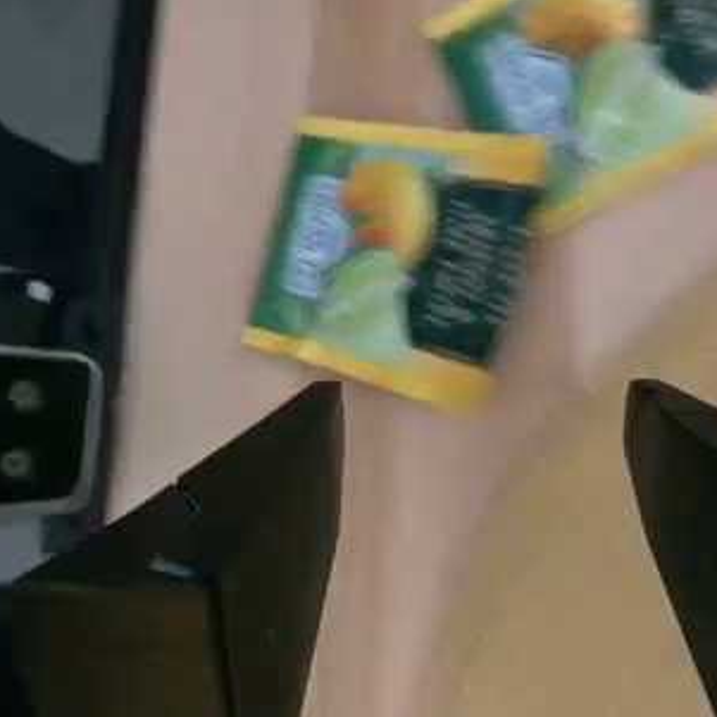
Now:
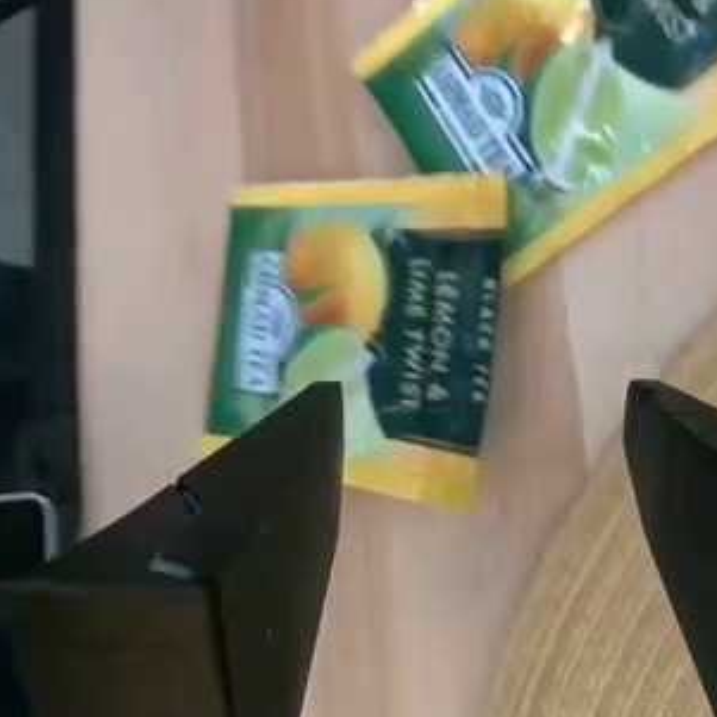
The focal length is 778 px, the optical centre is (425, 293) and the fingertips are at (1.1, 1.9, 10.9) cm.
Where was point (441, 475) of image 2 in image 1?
[453, 382]
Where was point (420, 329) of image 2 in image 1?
[453, 260]
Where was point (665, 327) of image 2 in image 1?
[663, 286]
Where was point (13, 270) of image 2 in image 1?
[79, 167]
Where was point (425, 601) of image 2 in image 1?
[422, 491]
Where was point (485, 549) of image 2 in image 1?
[482, 449]
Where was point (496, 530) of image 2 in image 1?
[493, 434]
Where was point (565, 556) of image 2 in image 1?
[552, 470]
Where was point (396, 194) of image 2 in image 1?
[449, 144]
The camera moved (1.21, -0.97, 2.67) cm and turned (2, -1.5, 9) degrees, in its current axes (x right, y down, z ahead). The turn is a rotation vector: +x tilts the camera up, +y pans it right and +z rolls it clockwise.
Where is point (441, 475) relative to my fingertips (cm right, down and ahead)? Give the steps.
Match in image 1: (453, 382)
Lens distortion: small
Corrected for the turn = (453, 382) rotated by (-2, 1.5, -9) degrees = (489, 403)
Disparity in y = 403 - 475 = -72 px
Pixels from centre = 403 - 293 = 110 px
Depth = (focal length * move down - pixels from centre * move ahead) / disparity = (778 * (-0.97) - 110 * 2.67) / (-72) = (-754.66 - 293.7) / (-72) = -1048.36 / (-72) = 14.6 cm
Right of the camera = (x - centre x) * depth / focal length = (441 - 425) * 14.6 / 778 = 0.3 cm
Down from the camera = (y - centre y) * depth / focal length = (475 - 293) * 14.6 / 778 = 3.4 cm
From the fingertips = (right, down, depth) - fingertips = (0.3, 3.4, 14.6) - (1.1, 1.9, 10.9) = (-0.8, 1.5, 3.7) cm
Would the fingertips close on that exact spot? no
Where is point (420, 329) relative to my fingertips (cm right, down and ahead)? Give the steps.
Match in image 1: (453, 260)
Lens distortion: small
Corrected for the turn = (453, 260) rotated by (-2, 1.5, -9) degrees = (470, 281)
Disparity in x = 470 - 420 = 50 px
Pixels from centre = 470 - 425 = 45 px
Depth = (focal length * move right - pixels from centre * move ahead) / disparity = (778 * 1.21 - 45 * 2.67) / 50 = (941.38 - 120.15) / 50 = 821.23 / 50 = 16.4 cm
Right of the camera = (x - centre x) * depth / focal length = (420 - 425) * 16.4 / 778 = -0.1 cm
Down from the camera = (y - centre y) * depth / focal length = (329 - 293) * 16.4 / 778 = 0.8 cm
From the fingertips = (right, down, depth) - fingertips = (-0.1, 0.8, 16.4) - (1.1, 1.9, 10.9) = (-1.2, -1.1, 5.5) cm
Would the fingertips close on that exact spot? no
